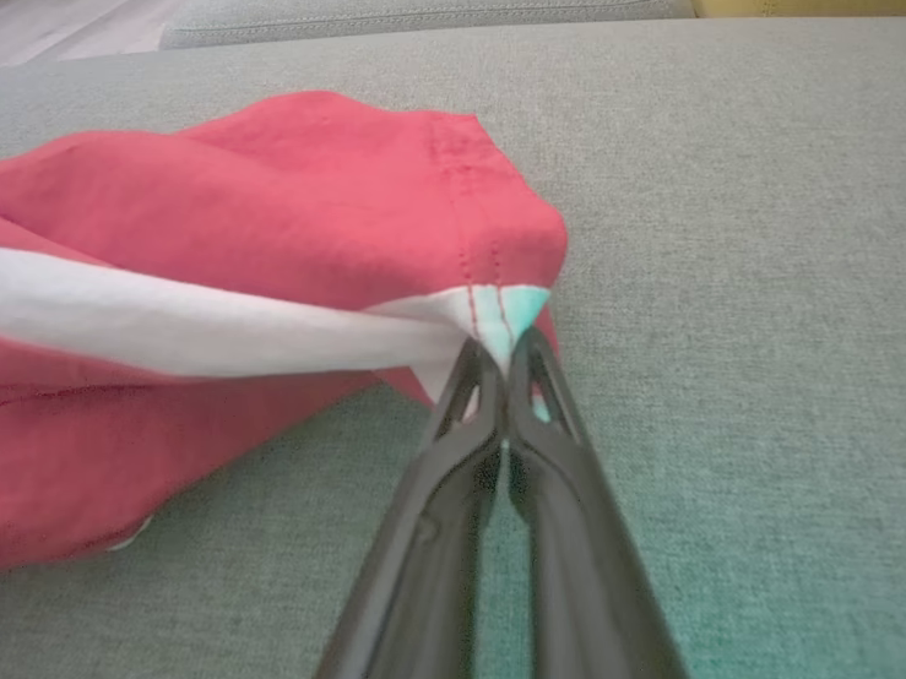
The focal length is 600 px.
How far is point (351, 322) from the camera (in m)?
0.112
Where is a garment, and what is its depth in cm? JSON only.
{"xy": [21, 336], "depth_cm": 11.5}
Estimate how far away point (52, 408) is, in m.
0.130
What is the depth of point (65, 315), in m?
0.113
